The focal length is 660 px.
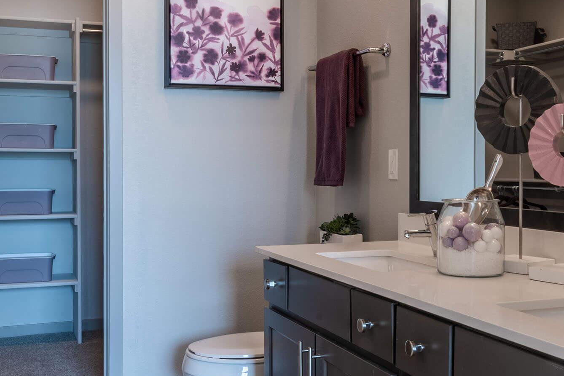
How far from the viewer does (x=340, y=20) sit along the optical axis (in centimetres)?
288

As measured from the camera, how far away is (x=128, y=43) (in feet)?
9.29

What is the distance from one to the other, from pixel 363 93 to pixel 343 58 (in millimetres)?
160

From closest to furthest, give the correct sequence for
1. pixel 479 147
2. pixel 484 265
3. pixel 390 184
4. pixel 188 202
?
pixel 484 265 → pixel 479 147 → pixel 390 184 → pixel 188 202

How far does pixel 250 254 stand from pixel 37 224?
5.83 ft

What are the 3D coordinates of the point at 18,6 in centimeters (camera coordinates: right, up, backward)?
(-162, 112, -408)

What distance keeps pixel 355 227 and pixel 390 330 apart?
1.25 m

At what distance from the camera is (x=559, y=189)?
1.65 metres

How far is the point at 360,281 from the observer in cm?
154

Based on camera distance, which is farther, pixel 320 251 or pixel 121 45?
pixel 121 45

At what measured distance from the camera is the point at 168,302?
2.94 meters

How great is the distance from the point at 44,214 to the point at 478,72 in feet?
9.33

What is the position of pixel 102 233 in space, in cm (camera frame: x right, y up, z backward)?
(-118, -30, -436)

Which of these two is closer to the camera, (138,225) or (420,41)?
(420,41)

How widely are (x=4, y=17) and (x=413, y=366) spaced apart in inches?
132

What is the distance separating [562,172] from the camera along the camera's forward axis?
5.05ft

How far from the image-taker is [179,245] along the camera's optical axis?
2.95 metres

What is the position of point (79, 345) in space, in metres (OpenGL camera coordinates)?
(-1.23, -0.95, -4.02)

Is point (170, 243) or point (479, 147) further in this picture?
point (170, 243)

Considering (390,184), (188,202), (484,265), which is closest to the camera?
(484,265)

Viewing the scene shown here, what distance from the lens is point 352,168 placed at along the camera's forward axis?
2.80 m

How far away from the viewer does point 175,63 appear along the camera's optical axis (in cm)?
288

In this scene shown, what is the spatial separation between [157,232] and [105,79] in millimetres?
690
